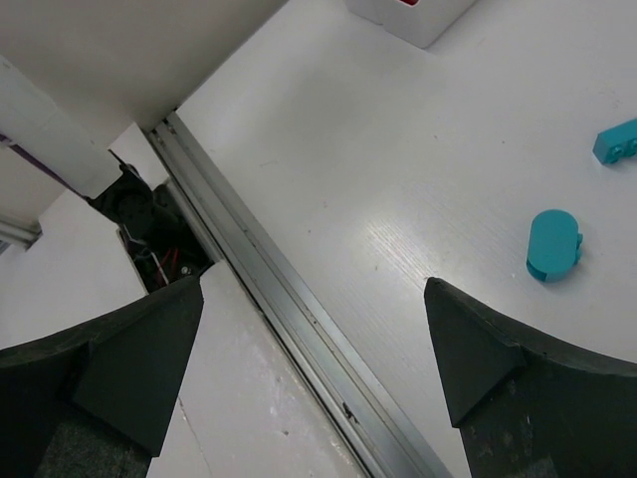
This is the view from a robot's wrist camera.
Project the fingertip-to-teal plastic brick @ (555, 239) vector onto the approach axis: how long is it, in cm? Reply in plain English.
=> Measured along the approach axis, the fingertips are short of the teal plastic brick @ (555, 239) by 14.5 cm.
What left-right shift would put the TCP in line with the teal plastic brick @ (555, 239), in cm? Reply in plain English.
=> Centering the tool tip on the teal plastic brick @ (555, 239) calls for a sideways translation of 21.3 cm right.
